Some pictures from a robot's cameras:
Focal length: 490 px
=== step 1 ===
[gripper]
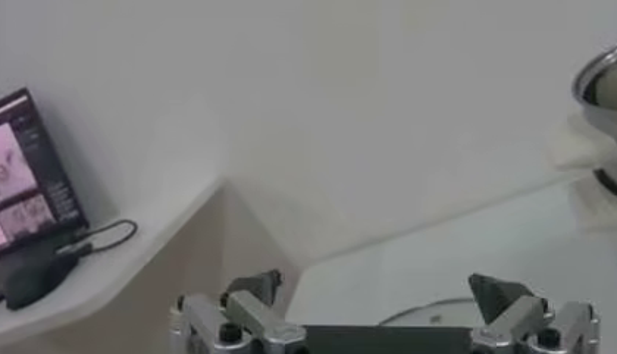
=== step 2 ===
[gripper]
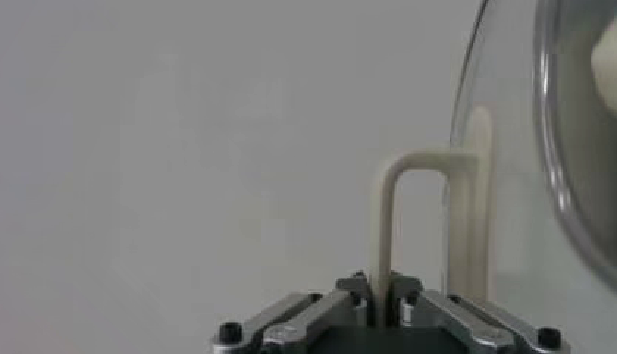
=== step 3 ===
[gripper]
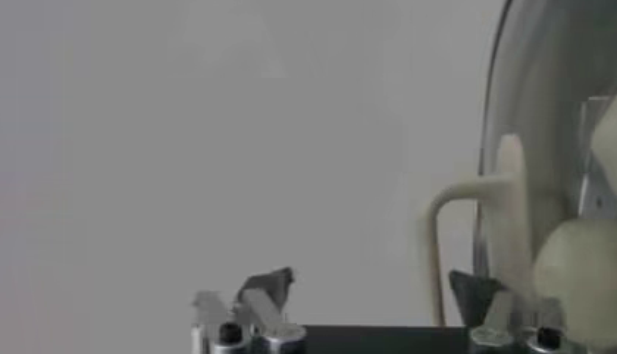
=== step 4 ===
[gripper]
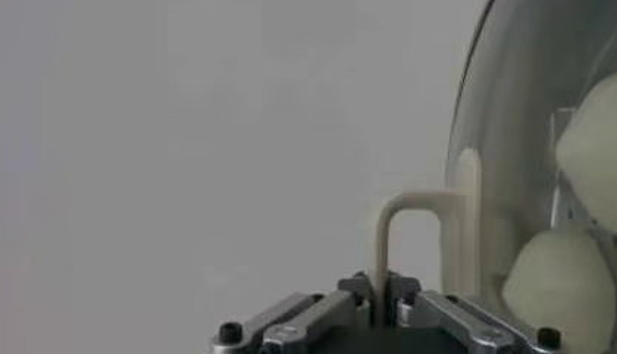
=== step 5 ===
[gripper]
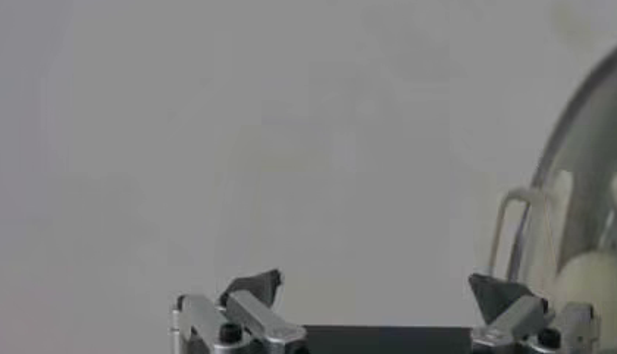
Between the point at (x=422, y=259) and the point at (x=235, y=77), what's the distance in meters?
0.348m
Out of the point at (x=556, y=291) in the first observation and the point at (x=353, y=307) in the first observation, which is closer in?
The point at (x=556, y=291) in the first observation
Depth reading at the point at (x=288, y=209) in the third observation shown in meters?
0.534m
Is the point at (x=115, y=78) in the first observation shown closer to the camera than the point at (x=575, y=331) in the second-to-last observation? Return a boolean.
False
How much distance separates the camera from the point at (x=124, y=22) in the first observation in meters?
0.798m
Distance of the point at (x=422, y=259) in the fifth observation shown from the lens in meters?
0.643m
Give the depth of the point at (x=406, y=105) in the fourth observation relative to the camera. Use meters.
0.517m
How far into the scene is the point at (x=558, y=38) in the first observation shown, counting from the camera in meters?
0.632m
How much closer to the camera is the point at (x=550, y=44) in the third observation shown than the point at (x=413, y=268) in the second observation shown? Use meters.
0.283m
